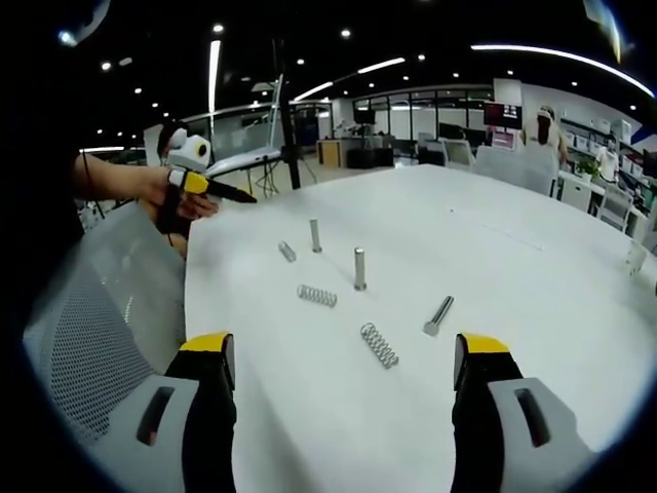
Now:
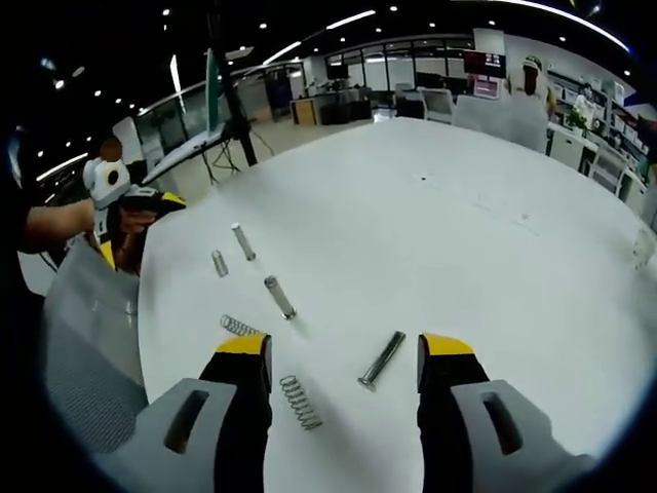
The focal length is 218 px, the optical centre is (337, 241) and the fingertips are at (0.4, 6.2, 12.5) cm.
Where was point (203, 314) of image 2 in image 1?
[278, 287]
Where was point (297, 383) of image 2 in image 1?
[375, 329]
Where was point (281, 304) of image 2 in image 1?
[359, 274]
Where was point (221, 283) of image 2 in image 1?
[290, 266]
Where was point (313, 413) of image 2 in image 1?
[391, 353]
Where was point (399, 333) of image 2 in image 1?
[450, 297]
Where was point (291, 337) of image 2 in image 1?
[362, 302]
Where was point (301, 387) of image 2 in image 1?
[378, 333]
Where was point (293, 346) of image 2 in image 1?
[365, 307]
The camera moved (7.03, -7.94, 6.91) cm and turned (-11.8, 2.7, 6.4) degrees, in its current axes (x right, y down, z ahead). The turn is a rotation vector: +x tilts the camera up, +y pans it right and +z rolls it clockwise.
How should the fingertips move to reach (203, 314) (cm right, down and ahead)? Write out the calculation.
Same point in image 1: (278, 287)
Lens distortion: too large to triangulate
Estimated depth: about 22.9 cm
Right of the camera: about -17.1 cm
Down from the camera: about 9.4 cm
From the fingertips = (right, down, depth) - fingertips = (-17.1, 9.4, 22.9) - (0.4, 6.2, 12.5) = (-17.5, 3.2, 10.4) cm
Between the fingers? no
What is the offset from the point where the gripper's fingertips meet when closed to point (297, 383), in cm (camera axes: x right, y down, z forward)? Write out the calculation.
Same point in image 1: (375, 329)
Lens distortion: too large to triangulate
Estimated depth: about 16.1 cm
Right of the camera: about -3.6 cm
Down from the camera: about 12.6 cm
From the fingertips = (right, down, depth) - fingertips = (-3.6, 12.6, 16.1) - (0.4, 6.2, 12.5) = (-4.0, 6.4, 3.6) cm
Between the fingers? no
